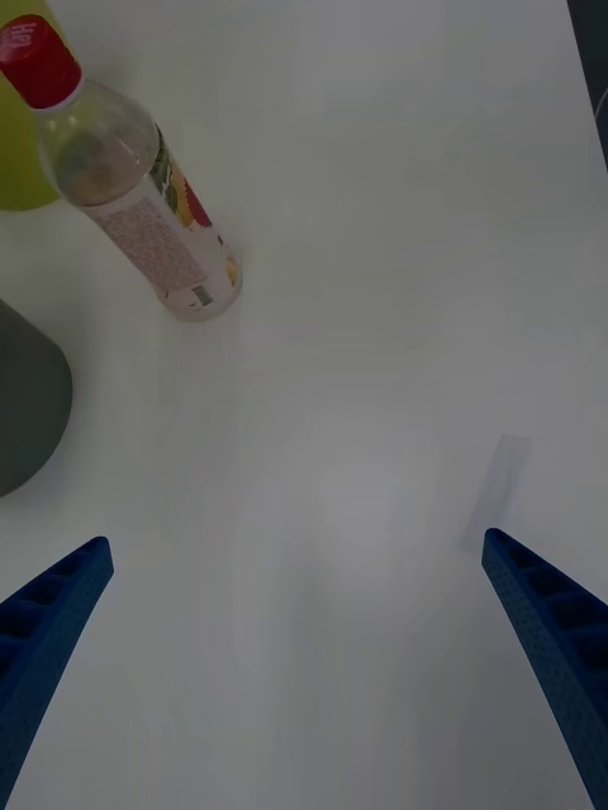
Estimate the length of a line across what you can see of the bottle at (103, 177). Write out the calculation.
Physical size ≈ 6.4 cm
Edge pixels: (73, 206), (158, 126)
Size in the image = sqrt((158 - 73)^2 + (206 - 126)^2) = 117 px
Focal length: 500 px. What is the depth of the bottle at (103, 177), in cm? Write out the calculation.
Depth = focal length * physical size / size in the image = 500 * 6.4 / 117 = 27.4 cm
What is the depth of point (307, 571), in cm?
32.9
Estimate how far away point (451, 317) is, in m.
0.355
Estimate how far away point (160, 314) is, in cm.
41.1
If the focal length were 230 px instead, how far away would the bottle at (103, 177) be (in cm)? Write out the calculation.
Depth = focal length * physical size / size in the image = 230 * 6.4 / 117 = 12.6 cm
